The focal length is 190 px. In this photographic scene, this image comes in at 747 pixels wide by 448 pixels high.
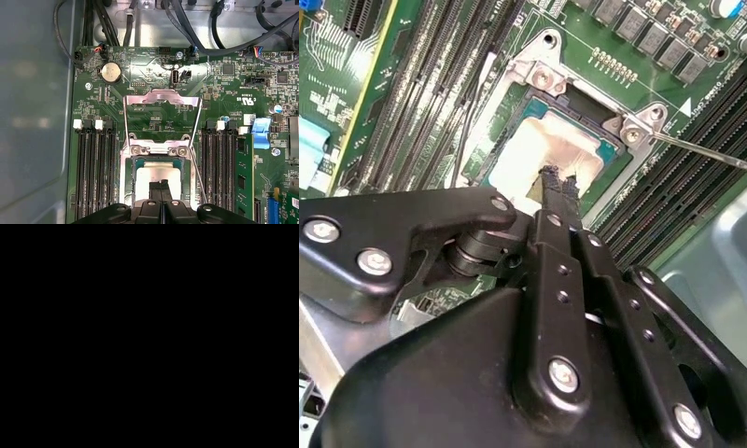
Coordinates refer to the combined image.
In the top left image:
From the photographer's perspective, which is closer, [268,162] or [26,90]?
[26,90]

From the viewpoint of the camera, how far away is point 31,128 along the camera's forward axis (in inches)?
5.08

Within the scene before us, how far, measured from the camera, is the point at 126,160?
0.186 meters

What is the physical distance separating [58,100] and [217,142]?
0.158m

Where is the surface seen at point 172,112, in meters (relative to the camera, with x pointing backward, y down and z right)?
(-0.191, -0.002, 0.025)

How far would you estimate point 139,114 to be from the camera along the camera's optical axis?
19.1cm

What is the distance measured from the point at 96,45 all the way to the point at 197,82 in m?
0.122

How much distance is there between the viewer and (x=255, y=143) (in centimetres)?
18.3

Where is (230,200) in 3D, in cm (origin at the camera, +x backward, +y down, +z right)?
(-18.1, 8.6, 8.1)

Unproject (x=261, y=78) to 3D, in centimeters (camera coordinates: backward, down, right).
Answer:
(-18.6, -3.5, 11.5)

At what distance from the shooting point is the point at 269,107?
19.1 cm

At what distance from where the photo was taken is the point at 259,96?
0.193 meters

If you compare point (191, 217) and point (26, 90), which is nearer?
point (191, 217)

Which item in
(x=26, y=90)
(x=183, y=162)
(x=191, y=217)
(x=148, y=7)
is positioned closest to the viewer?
(x=191, y=217)

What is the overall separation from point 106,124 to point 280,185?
0.613 ft

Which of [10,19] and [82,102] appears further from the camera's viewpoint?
[82,102]

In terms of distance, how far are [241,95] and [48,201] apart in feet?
0.683

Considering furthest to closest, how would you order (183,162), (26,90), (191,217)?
(183,162) > (26,90) > (191,217)

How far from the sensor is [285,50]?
0.210 m

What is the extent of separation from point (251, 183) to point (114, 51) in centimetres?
18.0

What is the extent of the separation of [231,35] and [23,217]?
0.841 feet

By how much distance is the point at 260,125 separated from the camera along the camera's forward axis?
18.4 cm

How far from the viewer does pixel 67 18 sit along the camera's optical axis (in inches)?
7.06
